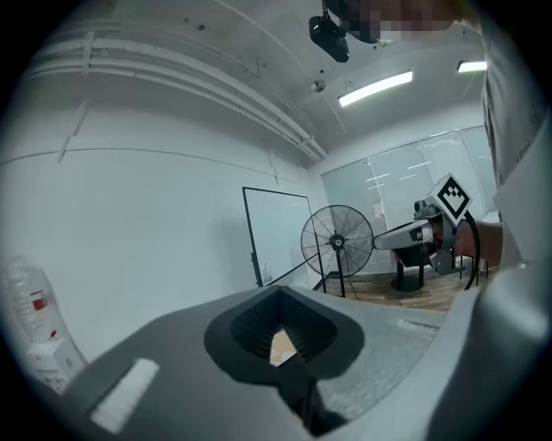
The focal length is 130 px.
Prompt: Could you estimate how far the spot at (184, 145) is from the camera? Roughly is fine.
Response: 0.99 meters

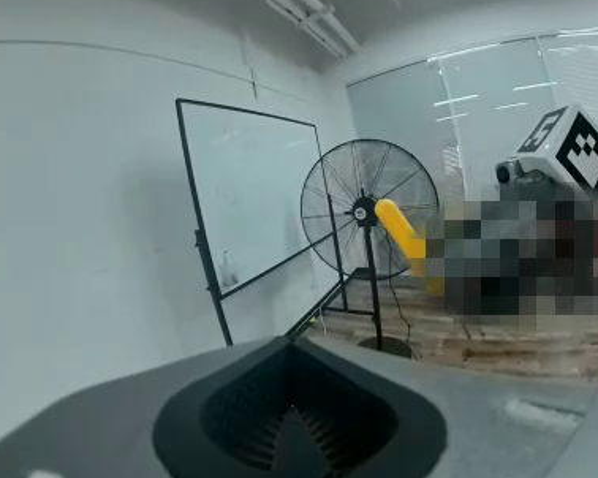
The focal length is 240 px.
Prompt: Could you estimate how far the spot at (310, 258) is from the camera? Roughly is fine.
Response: 2.09 meters

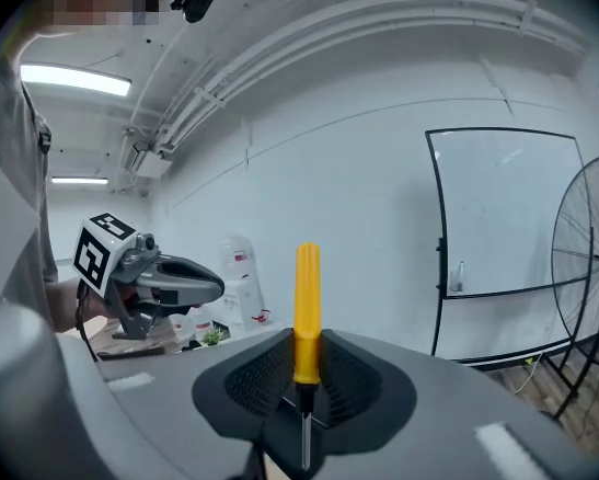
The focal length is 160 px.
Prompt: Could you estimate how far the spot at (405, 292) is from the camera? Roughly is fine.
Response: 0.99 meters

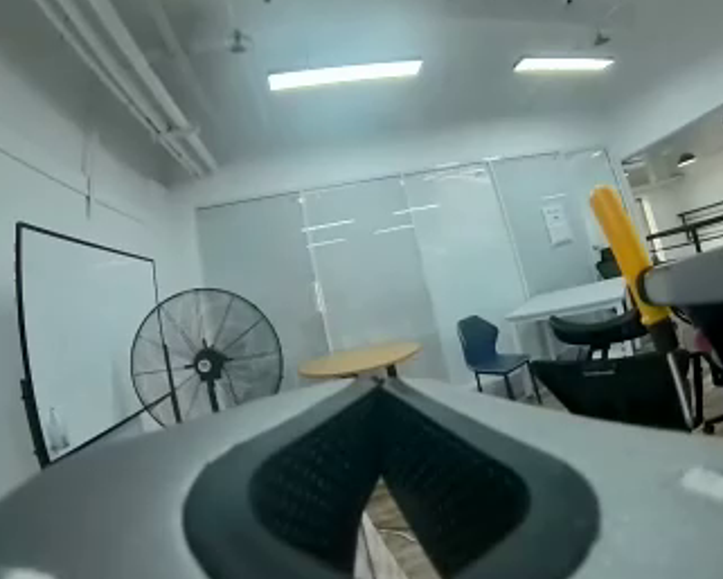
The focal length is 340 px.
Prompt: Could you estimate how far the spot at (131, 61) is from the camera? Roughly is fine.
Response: 1.37 meters

